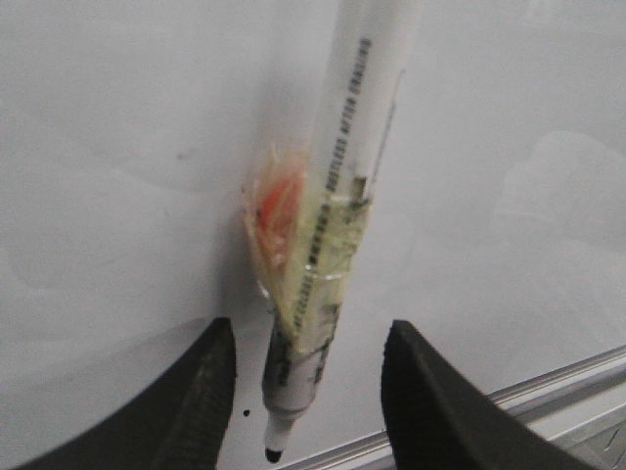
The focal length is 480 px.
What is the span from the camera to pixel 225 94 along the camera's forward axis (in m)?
0.113

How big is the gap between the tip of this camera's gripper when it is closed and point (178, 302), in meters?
0.042

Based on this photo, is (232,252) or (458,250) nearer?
(232,252)

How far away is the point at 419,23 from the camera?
124 millimetres

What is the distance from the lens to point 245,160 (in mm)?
123

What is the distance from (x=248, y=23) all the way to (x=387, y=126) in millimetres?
45

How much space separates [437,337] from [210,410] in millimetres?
130

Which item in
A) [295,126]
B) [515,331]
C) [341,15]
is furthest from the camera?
[515,331]

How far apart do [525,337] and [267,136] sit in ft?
0.545

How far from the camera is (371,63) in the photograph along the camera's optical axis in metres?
0.096

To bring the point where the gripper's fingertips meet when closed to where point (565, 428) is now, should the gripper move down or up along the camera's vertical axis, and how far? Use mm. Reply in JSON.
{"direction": "down", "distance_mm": 92}

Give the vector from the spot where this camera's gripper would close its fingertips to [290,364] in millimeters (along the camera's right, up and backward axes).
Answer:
(-5, -4, -3)

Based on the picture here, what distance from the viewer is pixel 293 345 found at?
0.383ft

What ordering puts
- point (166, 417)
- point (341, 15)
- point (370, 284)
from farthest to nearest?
point (370, 284), point (341, 15), point (166, 417)

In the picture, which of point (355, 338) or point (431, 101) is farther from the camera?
point (355, 338)

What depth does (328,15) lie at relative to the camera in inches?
4.48

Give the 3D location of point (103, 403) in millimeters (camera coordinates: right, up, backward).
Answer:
(-61, -54, -140)

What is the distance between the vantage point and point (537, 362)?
0.784 ft

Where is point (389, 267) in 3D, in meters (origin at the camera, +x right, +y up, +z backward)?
(0.026, -0.018, -0.164)

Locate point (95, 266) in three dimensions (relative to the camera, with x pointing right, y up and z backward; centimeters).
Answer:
(-5.4, -1.3, -11.9)

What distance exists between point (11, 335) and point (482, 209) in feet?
0.477

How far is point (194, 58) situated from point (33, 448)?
0.118 m

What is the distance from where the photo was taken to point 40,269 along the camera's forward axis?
11.4cm

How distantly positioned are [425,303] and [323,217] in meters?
0.093

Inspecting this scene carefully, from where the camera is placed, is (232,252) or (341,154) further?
(232,252)

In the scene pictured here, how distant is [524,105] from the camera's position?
154 mm

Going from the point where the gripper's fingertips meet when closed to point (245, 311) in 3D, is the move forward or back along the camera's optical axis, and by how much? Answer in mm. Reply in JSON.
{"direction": "forward", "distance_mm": 29}
